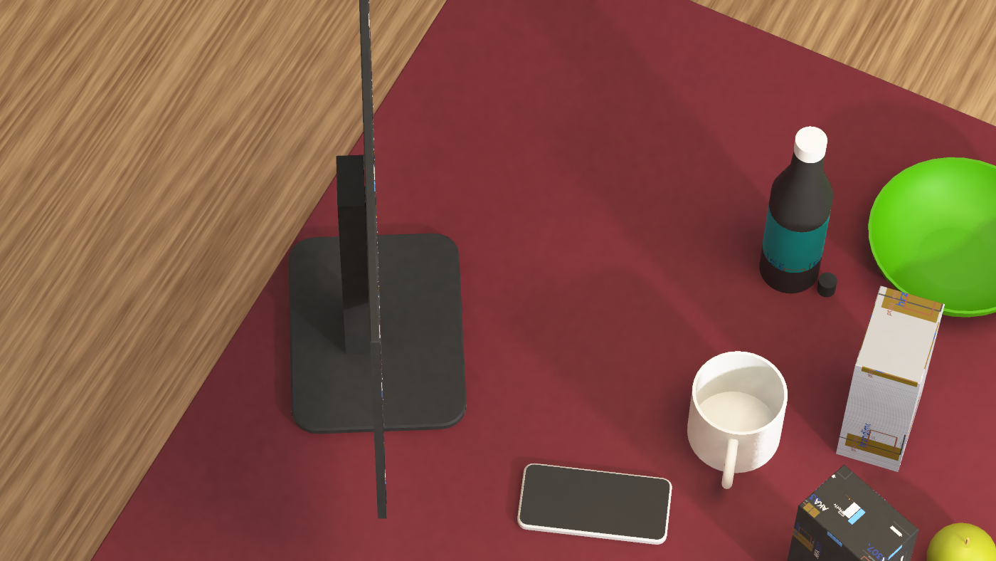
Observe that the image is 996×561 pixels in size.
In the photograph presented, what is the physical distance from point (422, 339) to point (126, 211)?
1.031 m

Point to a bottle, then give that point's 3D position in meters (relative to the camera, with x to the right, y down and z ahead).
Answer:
(797, 217), at (0.287, -0.060, 3.075)

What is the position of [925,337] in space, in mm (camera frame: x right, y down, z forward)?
(395, 53, 2967)

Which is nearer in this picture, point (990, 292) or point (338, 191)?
point (338, 191)

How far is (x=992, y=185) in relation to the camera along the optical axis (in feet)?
10.586

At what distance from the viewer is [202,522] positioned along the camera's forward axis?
3055mm

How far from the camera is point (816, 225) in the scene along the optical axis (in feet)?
10.141

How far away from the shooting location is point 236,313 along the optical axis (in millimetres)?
4013

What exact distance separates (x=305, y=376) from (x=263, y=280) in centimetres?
92.3

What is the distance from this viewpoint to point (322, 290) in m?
3.178

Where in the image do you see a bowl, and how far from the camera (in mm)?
(940, 233), 3228 mm

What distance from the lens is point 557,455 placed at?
309.7 centimetres

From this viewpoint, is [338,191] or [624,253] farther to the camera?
[624,253]

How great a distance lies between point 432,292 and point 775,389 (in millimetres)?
356

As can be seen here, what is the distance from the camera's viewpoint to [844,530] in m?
2.872

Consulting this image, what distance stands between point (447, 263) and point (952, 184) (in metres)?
0.516

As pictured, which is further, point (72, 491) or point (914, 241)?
point (72, 491)

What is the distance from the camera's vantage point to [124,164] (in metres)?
4.126

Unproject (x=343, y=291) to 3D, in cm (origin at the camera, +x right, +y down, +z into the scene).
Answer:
(-14.6, 1.0, 303.8)
